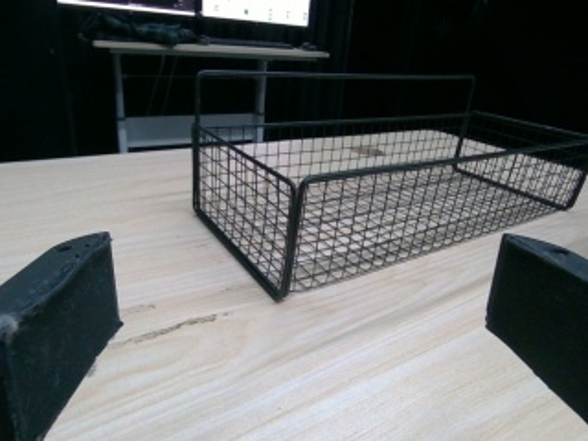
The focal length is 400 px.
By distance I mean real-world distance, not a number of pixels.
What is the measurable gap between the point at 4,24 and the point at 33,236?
5.185ft

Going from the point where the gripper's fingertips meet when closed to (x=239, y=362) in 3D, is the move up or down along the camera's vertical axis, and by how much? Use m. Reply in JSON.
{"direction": "down", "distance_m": 0.064}

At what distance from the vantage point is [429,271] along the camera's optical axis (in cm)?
30.0

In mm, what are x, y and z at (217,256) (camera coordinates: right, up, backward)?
(-56, -26, -288)

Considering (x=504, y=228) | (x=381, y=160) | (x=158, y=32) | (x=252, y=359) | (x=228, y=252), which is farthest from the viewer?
(x=158, y=32)

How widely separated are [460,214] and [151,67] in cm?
168.0

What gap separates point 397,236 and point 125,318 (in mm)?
228

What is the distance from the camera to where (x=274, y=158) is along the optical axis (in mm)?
526

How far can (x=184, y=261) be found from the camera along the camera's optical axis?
0.277m

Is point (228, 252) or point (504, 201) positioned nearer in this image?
point (228, 252)

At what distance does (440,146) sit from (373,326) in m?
0.495

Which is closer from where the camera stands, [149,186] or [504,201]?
[149,186]

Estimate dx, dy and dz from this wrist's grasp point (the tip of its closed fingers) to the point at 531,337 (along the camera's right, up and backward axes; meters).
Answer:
(0.041, -0.013, 0.040)

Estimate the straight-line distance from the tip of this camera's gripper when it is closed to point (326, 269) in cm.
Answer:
17.7

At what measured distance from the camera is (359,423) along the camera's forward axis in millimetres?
175

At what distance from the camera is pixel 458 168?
0.541 metres

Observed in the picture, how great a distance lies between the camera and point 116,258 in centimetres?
27.4

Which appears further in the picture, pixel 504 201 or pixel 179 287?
pixel 504 201

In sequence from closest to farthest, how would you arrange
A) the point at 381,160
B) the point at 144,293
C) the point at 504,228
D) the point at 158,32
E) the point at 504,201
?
the point at 144,293
the point at 504,228
the point at 504,201
the point at 381,160
the point at 158,32

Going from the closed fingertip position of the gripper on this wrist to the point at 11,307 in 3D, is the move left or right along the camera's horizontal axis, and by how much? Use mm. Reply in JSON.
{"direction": "left", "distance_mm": 43}

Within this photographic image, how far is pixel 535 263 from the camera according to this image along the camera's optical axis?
7.3cm

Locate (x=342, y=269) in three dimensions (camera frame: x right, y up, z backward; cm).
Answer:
(3.4, -3.5, -28.9)

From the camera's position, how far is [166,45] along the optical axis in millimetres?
1415

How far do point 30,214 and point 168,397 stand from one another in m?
0.235

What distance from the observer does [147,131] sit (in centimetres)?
153.8

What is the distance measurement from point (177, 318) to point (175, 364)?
3.5 cm

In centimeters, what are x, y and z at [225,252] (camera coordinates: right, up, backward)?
(-5.2, -2.4, -29.5)
